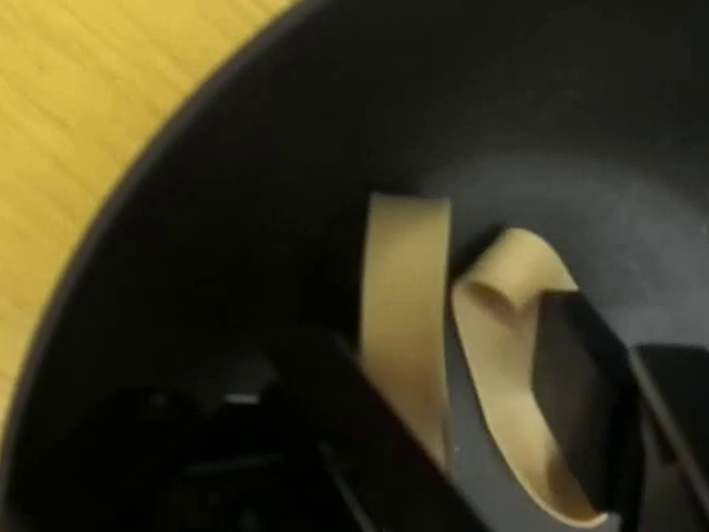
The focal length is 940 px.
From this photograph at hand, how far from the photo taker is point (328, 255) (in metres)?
0.157

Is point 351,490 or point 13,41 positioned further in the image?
point 13,41

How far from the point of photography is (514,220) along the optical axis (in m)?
0.167

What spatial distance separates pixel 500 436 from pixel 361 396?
5.8 cm

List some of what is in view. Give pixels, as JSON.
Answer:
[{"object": "curled band", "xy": [505, 366]}, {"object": "strip-like band", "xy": [406, 305]}]

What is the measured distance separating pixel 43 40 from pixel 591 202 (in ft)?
0.322

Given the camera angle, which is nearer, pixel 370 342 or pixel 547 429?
pixel 370 342

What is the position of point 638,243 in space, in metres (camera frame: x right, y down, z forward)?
(0.051, -0.004, 0.173)

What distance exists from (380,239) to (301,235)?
1.3 centimetres

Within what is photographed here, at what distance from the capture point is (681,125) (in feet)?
0.523

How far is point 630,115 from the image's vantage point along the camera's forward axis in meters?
0.157

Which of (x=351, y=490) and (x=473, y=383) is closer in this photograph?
(x=351, y=490)

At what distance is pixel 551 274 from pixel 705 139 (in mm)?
34

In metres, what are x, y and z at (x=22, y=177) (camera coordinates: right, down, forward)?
(-0.057, -0.015, 0.157)

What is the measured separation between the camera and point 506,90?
0.491 feet

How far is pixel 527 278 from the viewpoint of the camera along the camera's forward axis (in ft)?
0.545

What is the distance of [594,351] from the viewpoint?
0.490ft

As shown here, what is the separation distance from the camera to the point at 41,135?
0.511 ft
